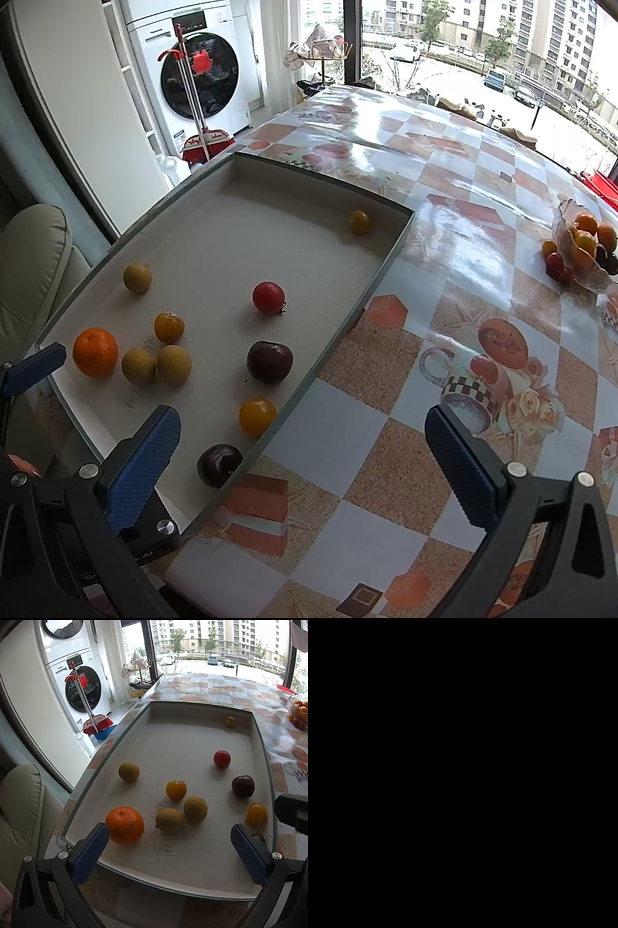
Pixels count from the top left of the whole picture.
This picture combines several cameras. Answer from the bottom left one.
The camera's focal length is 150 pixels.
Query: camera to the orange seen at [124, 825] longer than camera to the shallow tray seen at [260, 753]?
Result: no
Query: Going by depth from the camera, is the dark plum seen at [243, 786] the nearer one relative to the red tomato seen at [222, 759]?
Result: yes
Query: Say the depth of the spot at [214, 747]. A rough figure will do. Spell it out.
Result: two hundred seven millimetres
